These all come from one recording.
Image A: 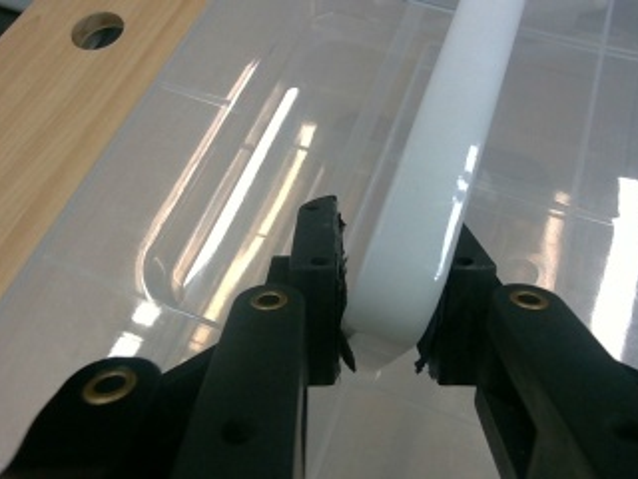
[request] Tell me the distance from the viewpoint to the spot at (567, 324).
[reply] Approx. 6.8 centimeters
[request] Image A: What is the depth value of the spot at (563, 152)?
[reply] Approx. 32.3 centimeters
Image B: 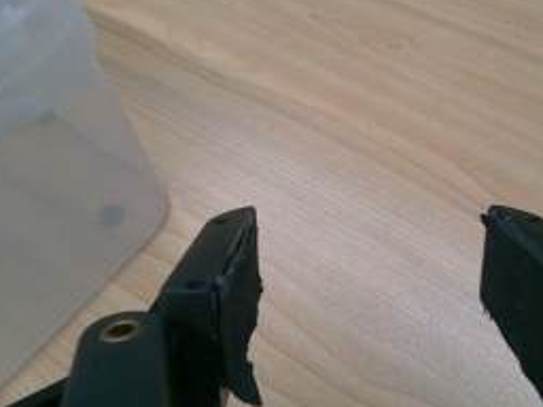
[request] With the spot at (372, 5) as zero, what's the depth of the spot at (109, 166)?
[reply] Approx. -11.6 centimeters
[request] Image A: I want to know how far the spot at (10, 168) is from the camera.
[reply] Approx. 35.7 centimeters
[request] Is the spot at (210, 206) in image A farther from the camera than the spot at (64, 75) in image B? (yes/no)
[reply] Yes
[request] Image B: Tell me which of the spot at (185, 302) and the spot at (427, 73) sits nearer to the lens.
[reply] The spot at (185, 302)
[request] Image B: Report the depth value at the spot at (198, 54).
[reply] Approx. 29.3 centimeters
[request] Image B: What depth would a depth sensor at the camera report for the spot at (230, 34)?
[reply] Approx. 30.0 centimeters
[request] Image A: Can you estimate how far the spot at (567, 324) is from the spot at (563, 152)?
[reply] Approx. 30.5 centimeters
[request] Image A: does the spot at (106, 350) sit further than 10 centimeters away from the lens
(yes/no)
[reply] Yes
